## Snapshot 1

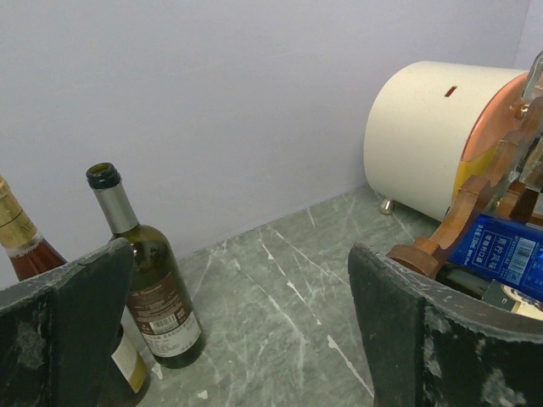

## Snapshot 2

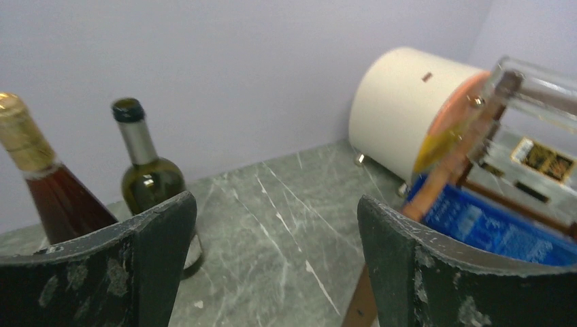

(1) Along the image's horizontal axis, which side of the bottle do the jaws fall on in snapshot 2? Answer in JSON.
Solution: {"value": "right"}
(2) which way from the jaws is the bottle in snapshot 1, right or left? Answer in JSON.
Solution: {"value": "left"}
